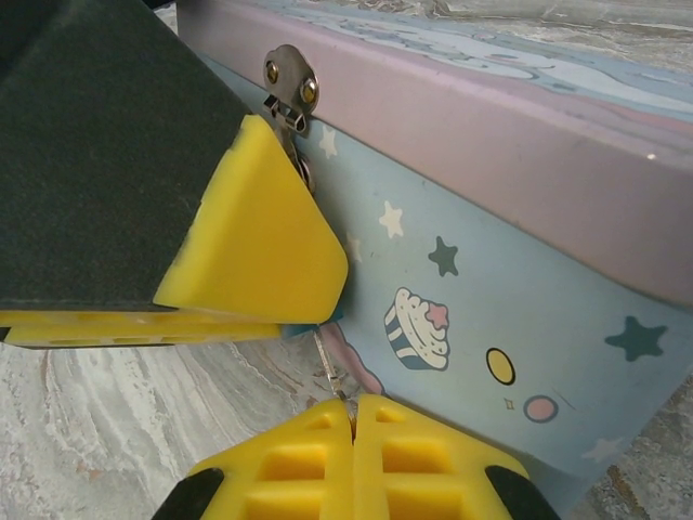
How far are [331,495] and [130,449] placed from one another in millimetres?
137

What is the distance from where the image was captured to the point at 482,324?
67mm

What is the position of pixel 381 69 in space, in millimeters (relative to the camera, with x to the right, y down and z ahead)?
(5, -29, 65)

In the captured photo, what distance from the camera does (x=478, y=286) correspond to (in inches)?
2.58

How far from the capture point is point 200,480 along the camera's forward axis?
2.42 inches

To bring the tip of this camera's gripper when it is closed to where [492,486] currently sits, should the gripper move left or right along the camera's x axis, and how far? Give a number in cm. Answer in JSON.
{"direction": "right", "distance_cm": 1.9}

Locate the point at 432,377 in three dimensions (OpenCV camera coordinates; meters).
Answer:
(0.016, 0.022, 0.080)

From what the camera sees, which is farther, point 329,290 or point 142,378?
point 142,378

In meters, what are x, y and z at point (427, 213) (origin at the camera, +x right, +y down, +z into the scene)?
(0.013, -0.007, 0.068)

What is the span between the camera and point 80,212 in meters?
0.050

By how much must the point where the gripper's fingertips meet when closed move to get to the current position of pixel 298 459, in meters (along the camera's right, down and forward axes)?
(-0.010, -0.001, -0.021)

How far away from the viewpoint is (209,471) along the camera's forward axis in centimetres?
6.4

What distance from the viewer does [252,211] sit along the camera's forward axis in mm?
66

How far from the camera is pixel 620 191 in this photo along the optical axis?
0.157ft

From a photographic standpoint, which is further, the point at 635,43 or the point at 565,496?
the point at 635,43

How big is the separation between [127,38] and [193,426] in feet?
0.488

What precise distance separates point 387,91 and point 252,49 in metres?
0.040

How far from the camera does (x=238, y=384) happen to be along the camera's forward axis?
172 millimetres

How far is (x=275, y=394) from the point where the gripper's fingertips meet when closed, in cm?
8.1

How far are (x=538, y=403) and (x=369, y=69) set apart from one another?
0.058m

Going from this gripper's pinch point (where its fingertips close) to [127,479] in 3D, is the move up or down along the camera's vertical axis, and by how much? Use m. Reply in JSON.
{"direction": "down", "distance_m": 0.045}

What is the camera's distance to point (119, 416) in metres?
0.170

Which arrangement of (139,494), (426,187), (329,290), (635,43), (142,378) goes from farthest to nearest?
(635,43)
(142,378)
(139,494)
(329,290)
(426,187)

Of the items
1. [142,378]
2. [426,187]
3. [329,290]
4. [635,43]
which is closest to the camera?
[426,187]

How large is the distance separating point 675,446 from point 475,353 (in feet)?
0.376
